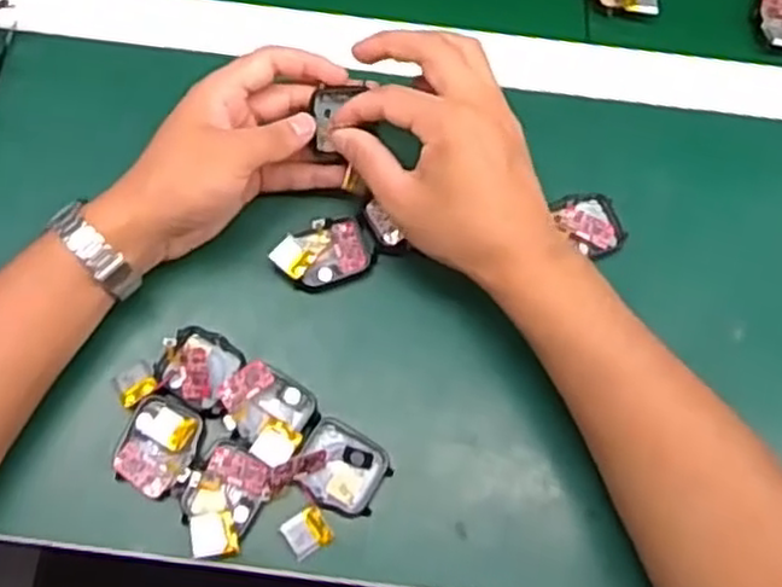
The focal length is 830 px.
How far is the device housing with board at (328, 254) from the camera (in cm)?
47.4
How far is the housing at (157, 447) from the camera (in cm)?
43.1
